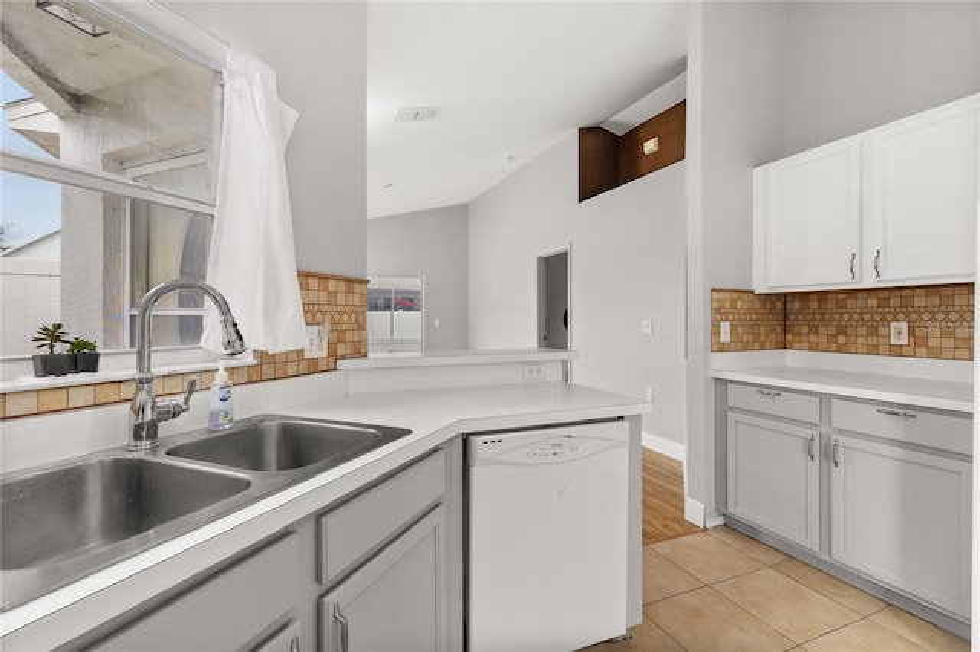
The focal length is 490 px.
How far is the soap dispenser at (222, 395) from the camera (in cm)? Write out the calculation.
Opposite edges: (220, 361), (220, 430)
Real size ≈ 18.7 cm
Apparent size = 430 - 361 = 69 px
Distance from the camera = focal length × real size / apparent size = 490 × 18.7 / 69 = 132.8 cm
